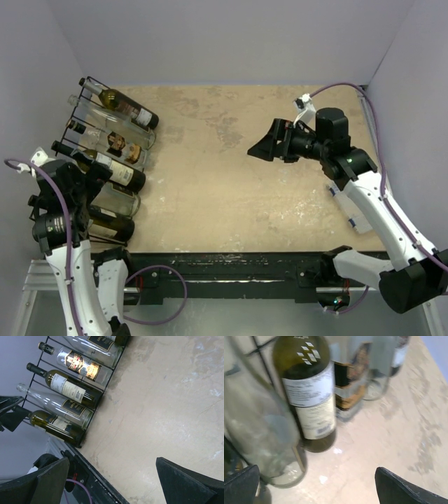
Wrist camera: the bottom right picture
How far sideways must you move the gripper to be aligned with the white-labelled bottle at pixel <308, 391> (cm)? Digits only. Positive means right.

-1.4

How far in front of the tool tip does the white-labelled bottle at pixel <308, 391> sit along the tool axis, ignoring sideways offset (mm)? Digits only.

118

